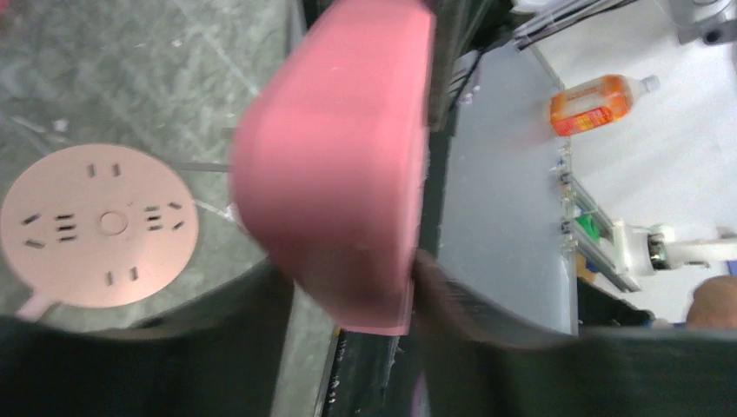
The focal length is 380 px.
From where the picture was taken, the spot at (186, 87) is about 30.4 centimetres away.
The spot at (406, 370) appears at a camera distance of 40.1 centimetres.
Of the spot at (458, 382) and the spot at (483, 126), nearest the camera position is the spot at (458, 382).
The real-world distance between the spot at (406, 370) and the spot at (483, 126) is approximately 41.7 centimetres.
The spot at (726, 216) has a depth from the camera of 167.9 centimetres.
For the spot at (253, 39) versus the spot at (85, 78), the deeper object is the spot at (253, 39).
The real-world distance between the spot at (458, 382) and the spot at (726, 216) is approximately 226.2 centimetres.
